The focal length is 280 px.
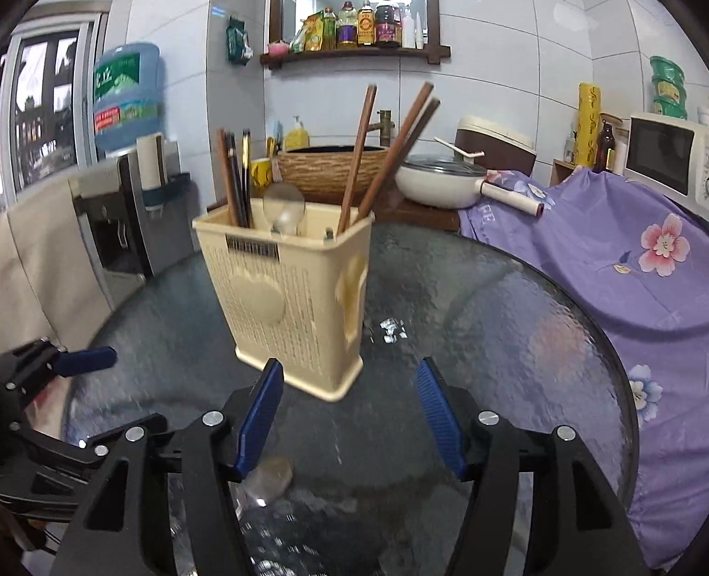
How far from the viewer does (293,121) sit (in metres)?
1.06

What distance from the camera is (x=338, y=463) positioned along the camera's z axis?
0.20 m

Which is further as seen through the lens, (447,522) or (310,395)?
(310,395)

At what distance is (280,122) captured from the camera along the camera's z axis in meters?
1.07

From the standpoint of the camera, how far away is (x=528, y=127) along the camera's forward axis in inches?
34.44

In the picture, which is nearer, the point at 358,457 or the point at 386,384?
the point at 358,457

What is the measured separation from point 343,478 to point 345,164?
0.74 meters

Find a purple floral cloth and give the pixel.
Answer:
(626, 250)

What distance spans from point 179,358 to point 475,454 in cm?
33.1

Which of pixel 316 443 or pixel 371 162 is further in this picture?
pixel 371 162

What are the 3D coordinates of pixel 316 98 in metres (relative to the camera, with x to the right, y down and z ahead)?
(-0.156, -0.804, 0.998)

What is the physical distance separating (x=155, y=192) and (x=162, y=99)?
0.42 metres

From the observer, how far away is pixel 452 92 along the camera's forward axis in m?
0.89

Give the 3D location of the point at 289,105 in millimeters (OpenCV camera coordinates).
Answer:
(-280, -800, 1028)

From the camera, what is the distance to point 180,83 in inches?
25.90

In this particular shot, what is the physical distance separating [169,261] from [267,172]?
0.52 metres

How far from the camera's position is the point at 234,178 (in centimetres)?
24.0

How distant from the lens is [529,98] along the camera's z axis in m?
0.81
